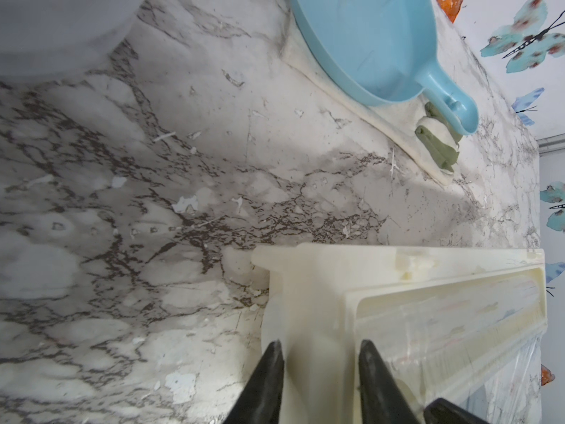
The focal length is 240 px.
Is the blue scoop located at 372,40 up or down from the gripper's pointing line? It's up in the gripper's frame.
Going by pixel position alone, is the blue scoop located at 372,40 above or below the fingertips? In the shot, the blue scoop located at 372,40 is above the fingertips.
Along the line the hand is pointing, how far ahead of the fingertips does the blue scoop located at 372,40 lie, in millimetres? 195 millimetres.
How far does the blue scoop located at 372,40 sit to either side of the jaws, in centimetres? Approximately 5.2 centimetres to the right.
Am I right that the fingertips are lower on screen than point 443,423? No.
